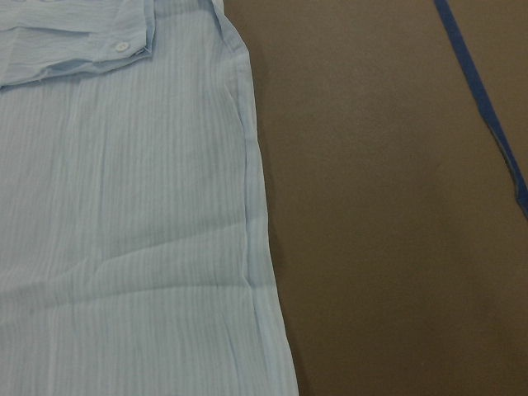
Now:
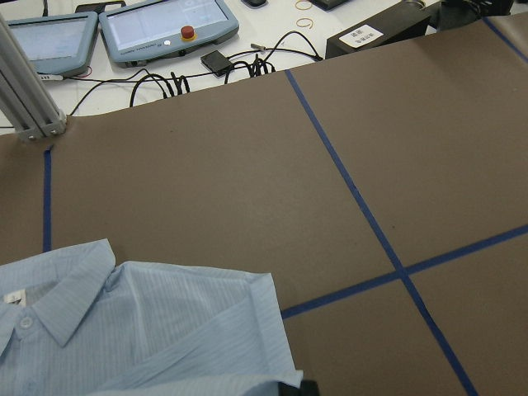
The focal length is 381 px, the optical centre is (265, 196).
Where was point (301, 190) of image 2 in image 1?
out of view
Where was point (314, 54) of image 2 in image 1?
out of view
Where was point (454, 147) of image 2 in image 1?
out of view
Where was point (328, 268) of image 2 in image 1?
out of view
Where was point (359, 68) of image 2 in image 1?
out of view
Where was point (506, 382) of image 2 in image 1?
[512, 42]
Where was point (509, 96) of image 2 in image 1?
out of view
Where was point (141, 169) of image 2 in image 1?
out of view
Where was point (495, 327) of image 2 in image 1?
out of view
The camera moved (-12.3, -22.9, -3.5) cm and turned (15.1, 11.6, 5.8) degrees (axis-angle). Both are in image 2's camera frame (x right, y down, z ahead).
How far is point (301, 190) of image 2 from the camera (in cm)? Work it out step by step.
In image 1: out of view, so can't triangulate
Depth ≈ 51.4 cm
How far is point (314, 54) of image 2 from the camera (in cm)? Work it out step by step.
In image 1: out of view, so can't triangulate
Depth ≈ 86.0 cm
